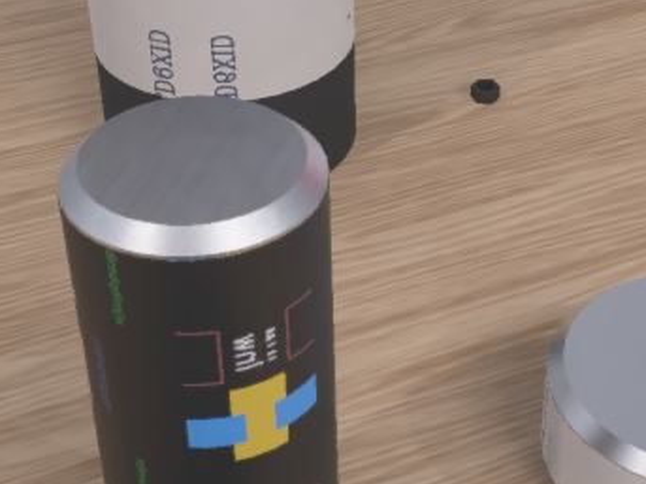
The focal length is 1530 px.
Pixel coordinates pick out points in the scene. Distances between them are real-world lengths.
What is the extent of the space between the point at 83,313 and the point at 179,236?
1.41 inches

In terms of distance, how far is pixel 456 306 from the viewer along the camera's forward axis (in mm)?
474

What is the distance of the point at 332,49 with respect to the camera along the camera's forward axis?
0.506m

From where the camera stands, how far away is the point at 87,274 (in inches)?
11.87

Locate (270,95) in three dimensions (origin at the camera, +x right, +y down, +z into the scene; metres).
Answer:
(-0.017, -0.047, 0.498)

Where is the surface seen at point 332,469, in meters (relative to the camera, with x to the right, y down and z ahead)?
(0.002, 0.052, 0.349)

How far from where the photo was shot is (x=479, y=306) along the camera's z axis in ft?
1.555

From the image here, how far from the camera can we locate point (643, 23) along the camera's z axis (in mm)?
610

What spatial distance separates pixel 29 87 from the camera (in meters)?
0.580

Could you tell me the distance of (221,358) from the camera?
0.303m

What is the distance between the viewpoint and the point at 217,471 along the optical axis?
322 millimetres

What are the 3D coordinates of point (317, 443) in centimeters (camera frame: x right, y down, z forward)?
(-0.1, 4.4, 33.5)

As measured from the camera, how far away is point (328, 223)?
0.310m
